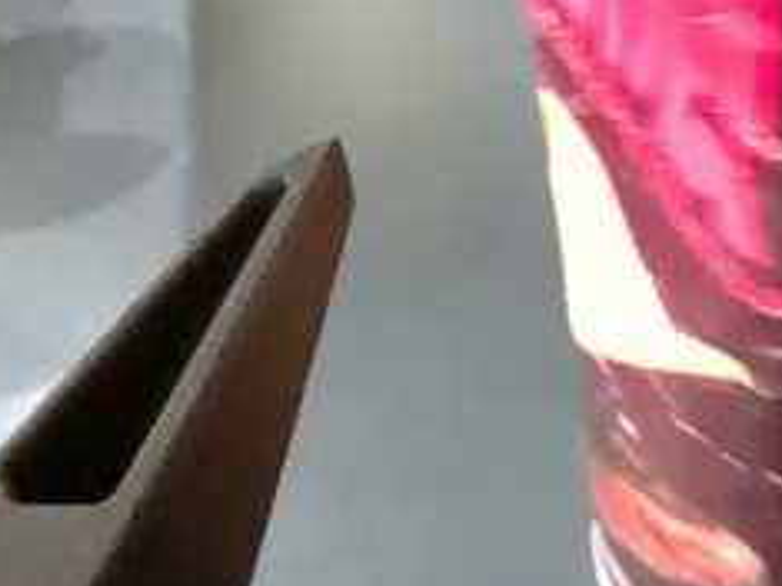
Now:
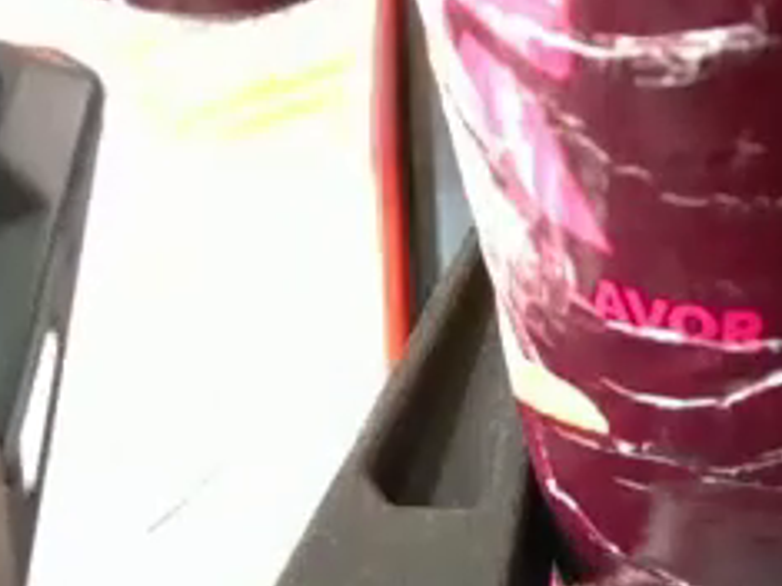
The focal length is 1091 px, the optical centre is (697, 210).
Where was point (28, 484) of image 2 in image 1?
out of view
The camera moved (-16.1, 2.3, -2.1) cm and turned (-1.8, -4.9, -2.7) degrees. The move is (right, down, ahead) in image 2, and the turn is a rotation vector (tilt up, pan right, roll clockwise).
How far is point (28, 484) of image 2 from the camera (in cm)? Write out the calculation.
Match in image 1: out of view, so can't triangulate
Depth ≈ 39.1 cm
